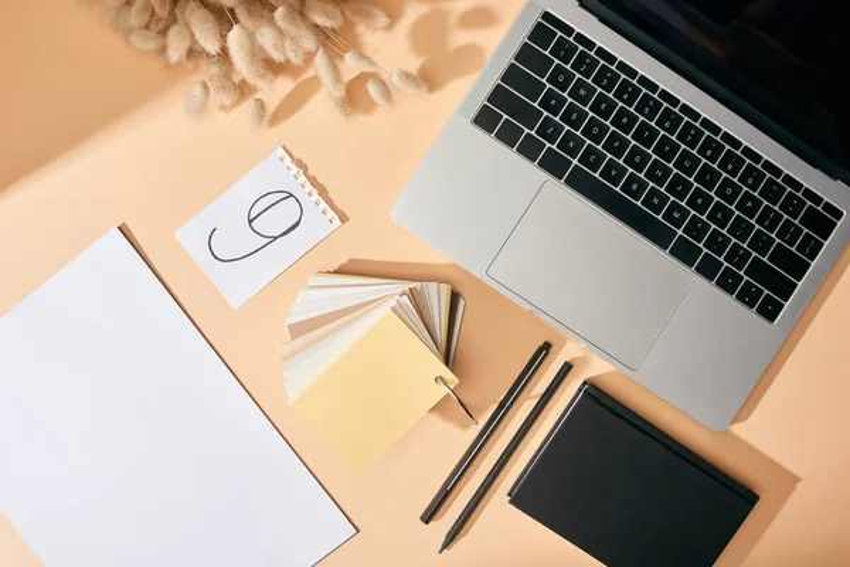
How far apart, point to point, are the color swatch fan at (369, 359) and the surface at (462, 479), in mm? A rough figure will do. Answer: ~124 millimetres
Quick one: depth of the black keyboard key at (621, 207), in mm? A rough figure will do. Answer: ~792 millimetres
Could you estimate how far the color swatch fan is from the camera, in mm? A rough figure will do. Answer: ~809 millimetres
